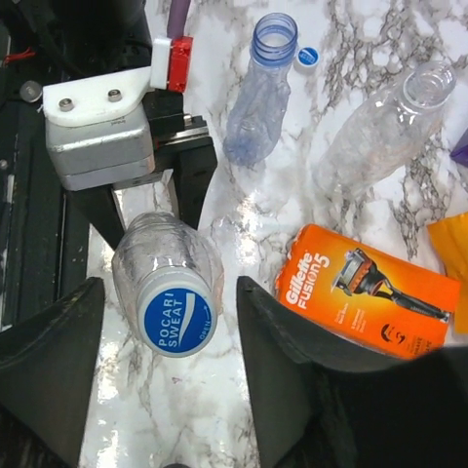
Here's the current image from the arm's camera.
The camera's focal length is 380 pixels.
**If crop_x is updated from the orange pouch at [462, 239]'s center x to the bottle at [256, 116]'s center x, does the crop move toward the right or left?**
left

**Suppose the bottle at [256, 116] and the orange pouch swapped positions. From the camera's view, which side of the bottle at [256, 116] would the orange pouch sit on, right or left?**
left

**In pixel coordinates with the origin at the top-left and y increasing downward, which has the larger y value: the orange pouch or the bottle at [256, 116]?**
the orange pouch

